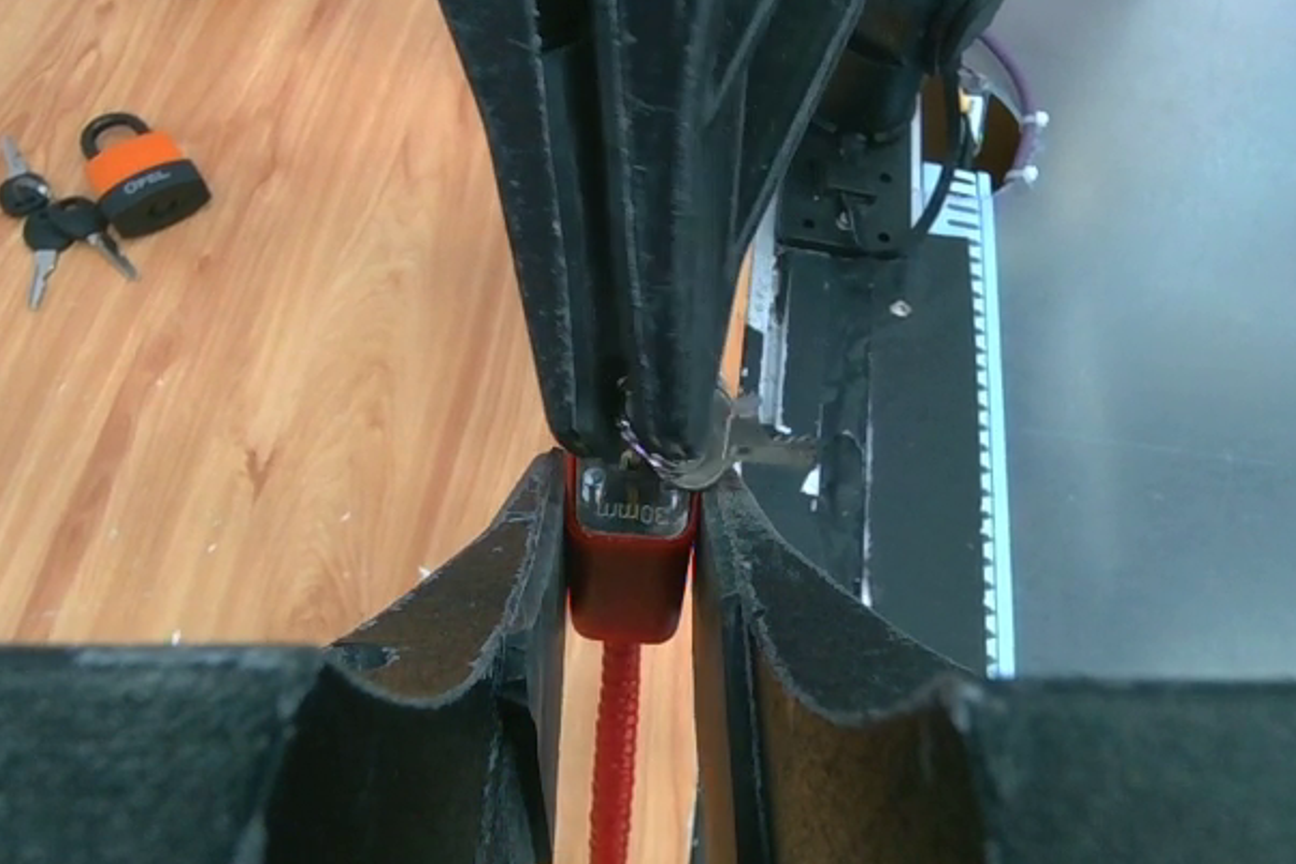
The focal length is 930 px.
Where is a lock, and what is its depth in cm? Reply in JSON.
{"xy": [149, 188], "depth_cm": 42.6}
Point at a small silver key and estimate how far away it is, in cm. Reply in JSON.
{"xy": [41, 235], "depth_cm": 43.1}
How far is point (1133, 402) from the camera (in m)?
0.46
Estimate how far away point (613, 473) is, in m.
0.11
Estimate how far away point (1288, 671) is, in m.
0.41
